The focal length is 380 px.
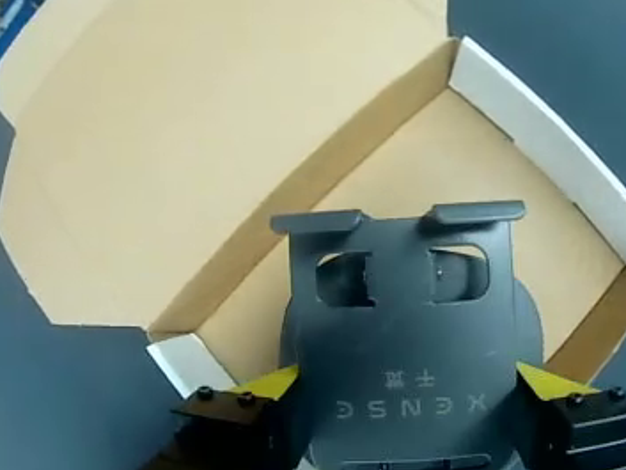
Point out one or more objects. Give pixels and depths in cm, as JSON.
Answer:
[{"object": "phone stand", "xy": [403, 313], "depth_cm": 9.5}]

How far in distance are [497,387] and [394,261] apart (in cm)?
4.6

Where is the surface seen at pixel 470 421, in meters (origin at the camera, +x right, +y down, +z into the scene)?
(0.041, 0.053, 0.088)

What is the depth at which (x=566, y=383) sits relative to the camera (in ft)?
0.24

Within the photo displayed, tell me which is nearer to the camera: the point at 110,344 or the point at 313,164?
the point at 313,164

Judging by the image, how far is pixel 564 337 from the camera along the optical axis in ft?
0.49

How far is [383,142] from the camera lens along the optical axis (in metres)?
0.18

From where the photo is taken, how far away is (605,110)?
0.16 m

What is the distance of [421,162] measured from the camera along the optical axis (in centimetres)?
17.7

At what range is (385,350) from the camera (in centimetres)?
9.6

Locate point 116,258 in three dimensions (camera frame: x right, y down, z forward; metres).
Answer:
(-0.089, 0.010, 0.150)

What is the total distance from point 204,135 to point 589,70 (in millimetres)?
215

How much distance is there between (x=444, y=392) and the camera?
0.297 feet

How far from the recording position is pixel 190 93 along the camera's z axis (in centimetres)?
14.6

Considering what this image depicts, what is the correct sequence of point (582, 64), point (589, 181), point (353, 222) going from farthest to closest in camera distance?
point (582, 64), point (589, 181), point (353, 222)

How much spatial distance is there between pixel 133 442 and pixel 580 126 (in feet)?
1.10

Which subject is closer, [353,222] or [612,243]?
[353,222]

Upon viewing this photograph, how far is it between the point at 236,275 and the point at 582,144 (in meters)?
0.17
